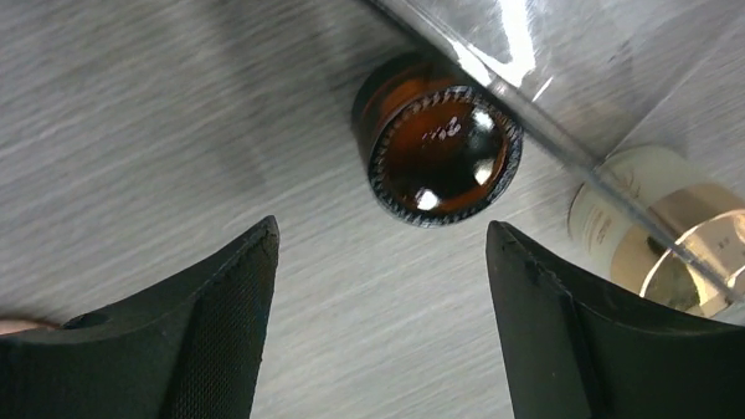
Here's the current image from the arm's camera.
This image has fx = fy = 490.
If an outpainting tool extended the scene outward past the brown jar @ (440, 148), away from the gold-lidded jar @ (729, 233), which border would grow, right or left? left
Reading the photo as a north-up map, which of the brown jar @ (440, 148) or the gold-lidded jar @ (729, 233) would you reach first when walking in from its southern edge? the gold-lidded jar
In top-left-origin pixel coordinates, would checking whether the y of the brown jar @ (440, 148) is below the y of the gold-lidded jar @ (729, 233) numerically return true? yes
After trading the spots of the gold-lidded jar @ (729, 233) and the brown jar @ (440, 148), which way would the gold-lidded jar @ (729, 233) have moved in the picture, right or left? left
